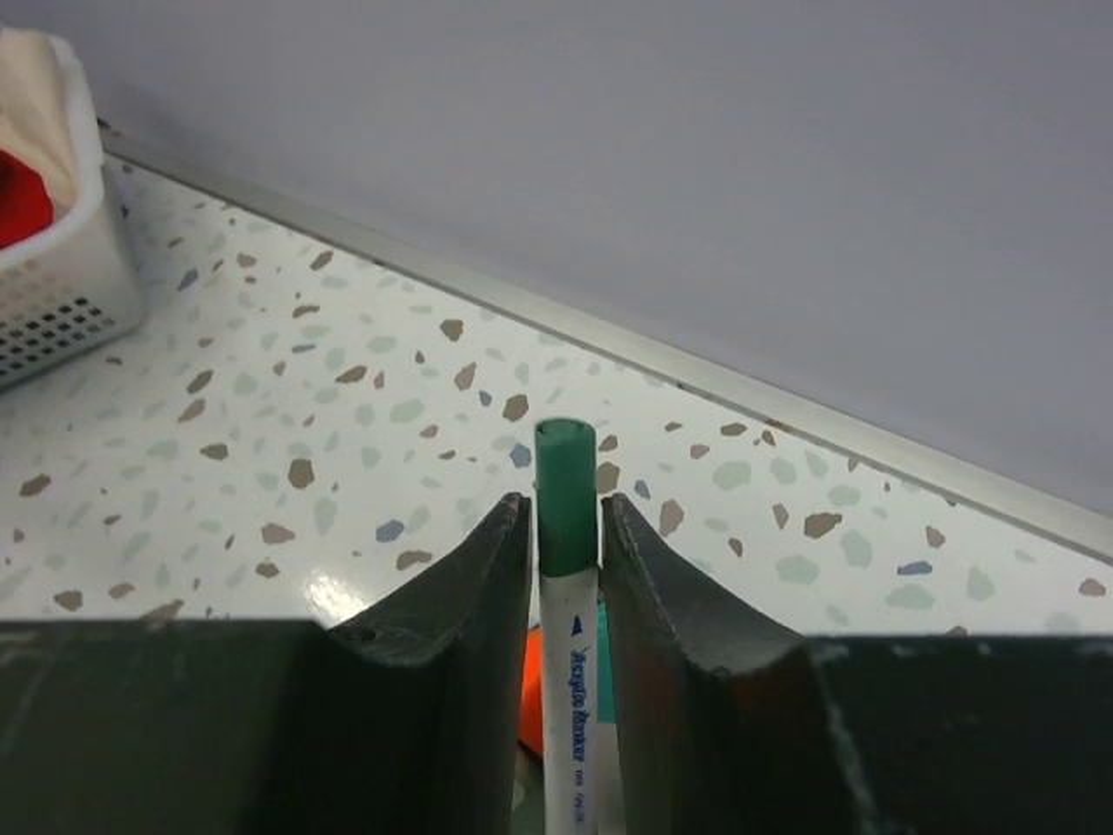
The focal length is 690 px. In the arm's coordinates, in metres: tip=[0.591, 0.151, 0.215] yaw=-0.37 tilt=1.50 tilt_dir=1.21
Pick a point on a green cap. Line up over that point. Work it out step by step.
Green cap: at (564, 461)
Spot straight below the gripper: (563, 510)
Gap right in the picture ~ 0.004 m
Gap up in the picture ~ -0.002 m
Picture right, in the arm's axes = (cos(yaw), sin(yaw)) = (cos(-0.37), sin(-0.37)) = (0.932, -0.362)
Picture up, in the arm's axes = (-sin(yaw), cos(yaw)) = (0.362, 0.932)
Move = gap right * picture right + gap up * picture up = 0.004 * (0.932, -0.362) + (-0.002) * (0.362, 0.932) = (0.003, -0.003) m
Target = tip + move = (0.591, 0.151) + (0.003, -0.003) = (0.594, 0.148) m
Distance to move = sqrt(0.003**2 + (-0.003)**2) = 0.004 m
Lined up to begin with (within 0.02 m)? 0.004 < 0.02, so yes
